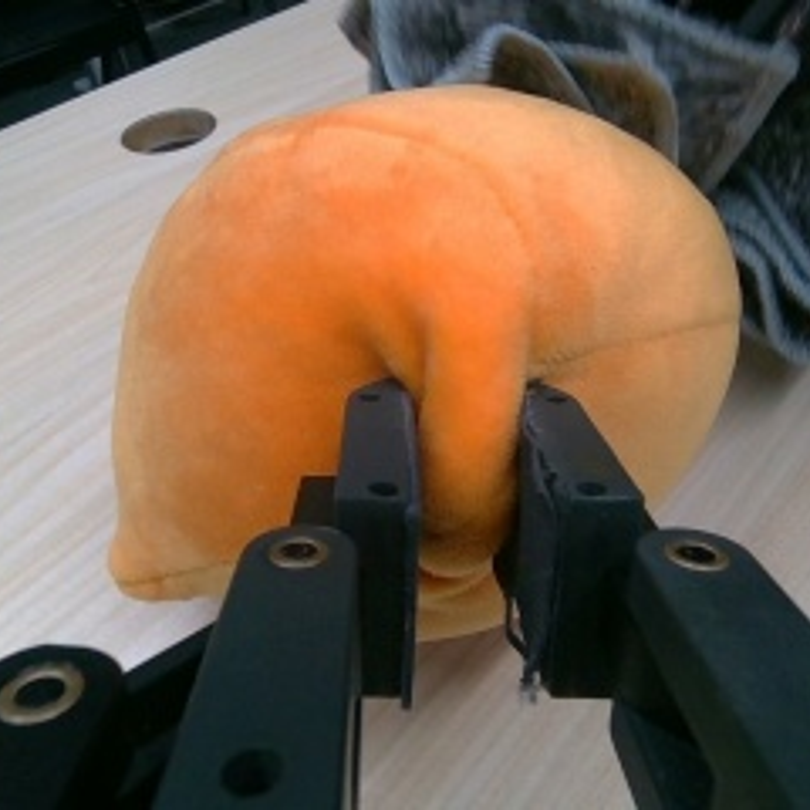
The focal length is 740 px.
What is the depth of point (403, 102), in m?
0.11
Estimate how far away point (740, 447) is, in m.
0.21
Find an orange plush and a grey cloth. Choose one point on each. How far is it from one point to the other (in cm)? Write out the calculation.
Orange plush: pixel (437, 237), depth: about 9.7 cm
Grey cloth: pixel (774, 143), depth: about 17.6 cm
Gap across the image: about 9.5 cm
Depth gap = 17.6 - 9.7 = 7.9 cm
Distance = sqrt(gap across the image^2 + depth gap^2) = sqrt(9.5^2 + 7.9^2) = 12.4 cm
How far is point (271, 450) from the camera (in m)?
0.12
